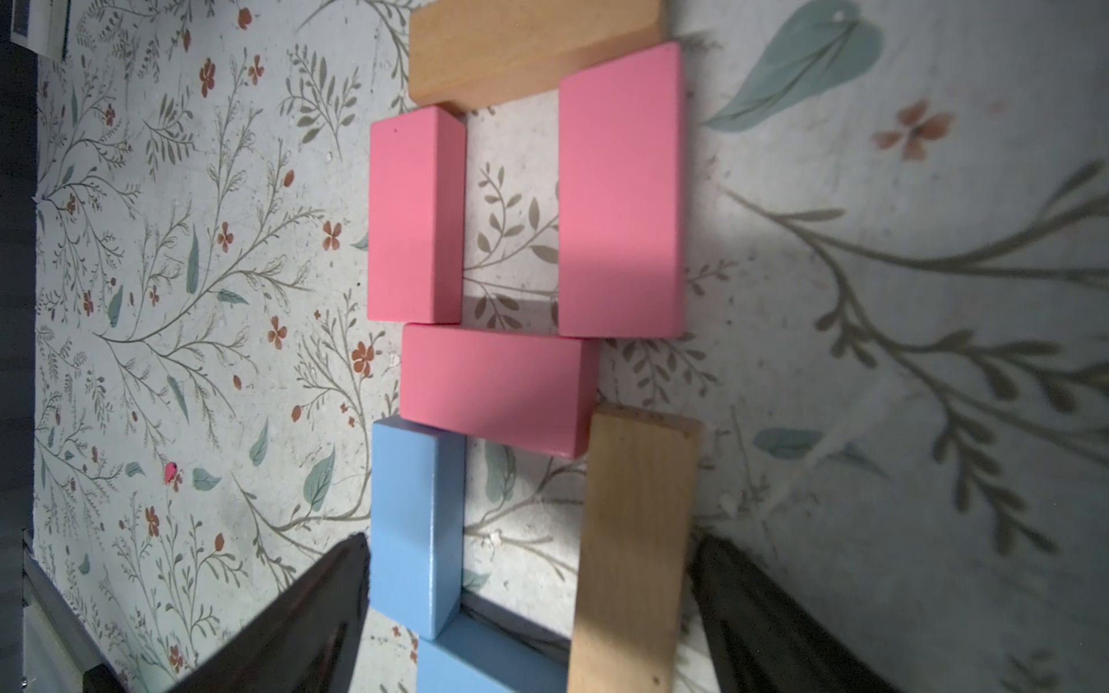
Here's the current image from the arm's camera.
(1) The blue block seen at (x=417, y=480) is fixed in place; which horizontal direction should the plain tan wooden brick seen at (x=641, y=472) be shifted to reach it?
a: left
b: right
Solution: a: left
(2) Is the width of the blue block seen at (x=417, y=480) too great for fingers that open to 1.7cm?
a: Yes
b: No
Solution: a: Yes
